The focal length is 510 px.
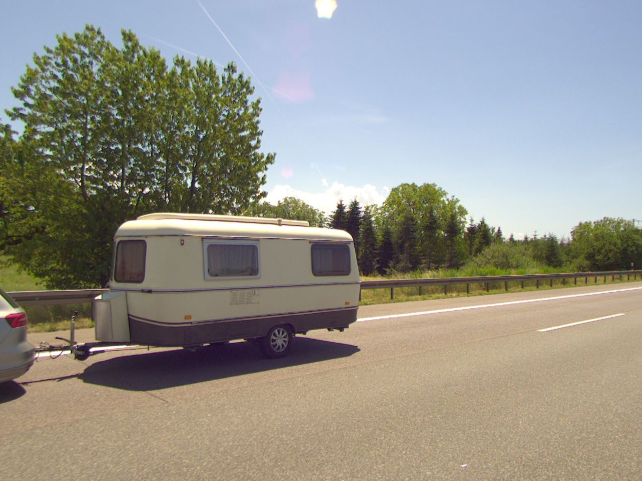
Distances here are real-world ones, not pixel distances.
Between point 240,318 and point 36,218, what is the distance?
12.8 m

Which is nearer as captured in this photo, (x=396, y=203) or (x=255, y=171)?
(x=255, y=171)

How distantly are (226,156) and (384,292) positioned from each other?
8917 mm

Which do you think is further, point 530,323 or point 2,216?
point 2,216

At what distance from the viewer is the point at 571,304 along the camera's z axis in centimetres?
1812

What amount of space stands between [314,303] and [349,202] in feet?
184

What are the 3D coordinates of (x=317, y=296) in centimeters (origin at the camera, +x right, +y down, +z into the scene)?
(-7, 88, 835)

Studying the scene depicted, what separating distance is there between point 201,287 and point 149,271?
1.30m

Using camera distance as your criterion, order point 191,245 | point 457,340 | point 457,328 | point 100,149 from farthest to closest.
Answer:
point 100,149 → point 457,328 → point 457,340 → point 191,245

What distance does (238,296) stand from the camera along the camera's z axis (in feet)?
23.9

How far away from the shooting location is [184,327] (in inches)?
275

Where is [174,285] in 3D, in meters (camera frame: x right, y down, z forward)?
(-2.06, 0.61, 7.02)

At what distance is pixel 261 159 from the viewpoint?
19.4 meters

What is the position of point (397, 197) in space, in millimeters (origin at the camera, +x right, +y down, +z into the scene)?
(9569, -5260, 66488)

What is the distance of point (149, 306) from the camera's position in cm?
702

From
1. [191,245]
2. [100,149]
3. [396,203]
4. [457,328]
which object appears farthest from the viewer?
[396,203]

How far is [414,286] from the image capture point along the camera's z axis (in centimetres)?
2469

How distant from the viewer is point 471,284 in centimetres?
2825

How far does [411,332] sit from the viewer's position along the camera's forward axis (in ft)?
35.7

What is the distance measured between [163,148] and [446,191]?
58615mm

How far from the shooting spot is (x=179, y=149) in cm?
1655

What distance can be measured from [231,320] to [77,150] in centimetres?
1050

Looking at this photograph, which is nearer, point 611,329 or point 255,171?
point 611,329
